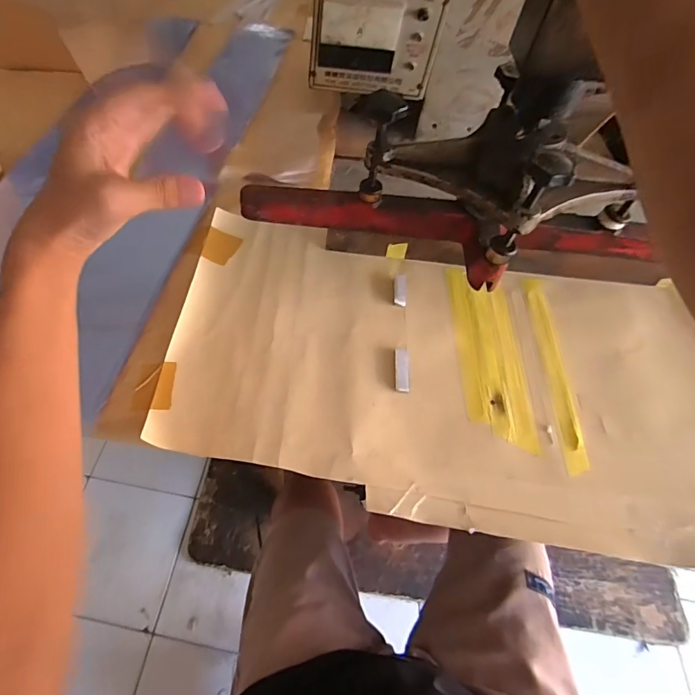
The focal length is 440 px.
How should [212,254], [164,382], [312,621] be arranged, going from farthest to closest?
[312,621]
[212,254]
[164,382]

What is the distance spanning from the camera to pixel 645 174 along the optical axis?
185 millimetres

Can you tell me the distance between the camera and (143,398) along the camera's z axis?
0.380 m

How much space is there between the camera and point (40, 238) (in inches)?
9.55

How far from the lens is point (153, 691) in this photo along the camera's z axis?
3.356 ft

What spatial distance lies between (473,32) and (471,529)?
56.4cm

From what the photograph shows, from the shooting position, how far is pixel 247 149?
657 mm

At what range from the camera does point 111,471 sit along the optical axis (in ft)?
4.025

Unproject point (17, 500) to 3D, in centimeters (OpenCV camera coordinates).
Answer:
(-17.9, 8.2, 22.7)

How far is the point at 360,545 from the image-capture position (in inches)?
48.05

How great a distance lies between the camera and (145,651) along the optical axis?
1.056 m

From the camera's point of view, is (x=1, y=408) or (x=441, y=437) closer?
(x=1, y=408)

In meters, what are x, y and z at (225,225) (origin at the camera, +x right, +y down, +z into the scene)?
(-0.149, -0.149, 0.507)

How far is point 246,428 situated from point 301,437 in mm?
48

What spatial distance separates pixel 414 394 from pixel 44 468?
292 millimetres

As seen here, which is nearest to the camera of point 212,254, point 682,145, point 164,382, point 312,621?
point 682,145

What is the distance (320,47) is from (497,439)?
1.669 ft

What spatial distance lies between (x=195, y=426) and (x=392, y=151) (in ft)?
0.972

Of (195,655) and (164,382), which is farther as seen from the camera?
(195,655)

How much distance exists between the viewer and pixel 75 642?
1.033 meters

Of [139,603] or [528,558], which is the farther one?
[139,603]

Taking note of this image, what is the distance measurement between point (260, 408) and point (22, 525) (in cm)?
18.9

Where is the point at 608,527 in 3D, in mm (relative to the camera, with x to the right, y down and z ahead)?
(198, 136, 378)
